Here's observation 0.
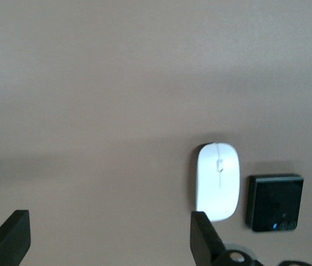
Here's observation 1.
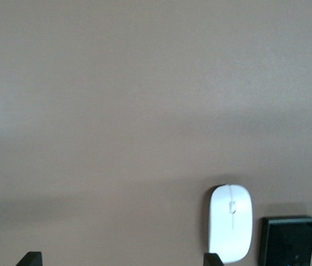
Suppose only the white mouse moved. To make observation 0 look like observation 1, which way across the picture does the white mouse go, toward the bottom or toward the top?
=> toward the bottom
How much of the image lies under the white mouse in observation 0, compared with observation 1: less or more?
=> more
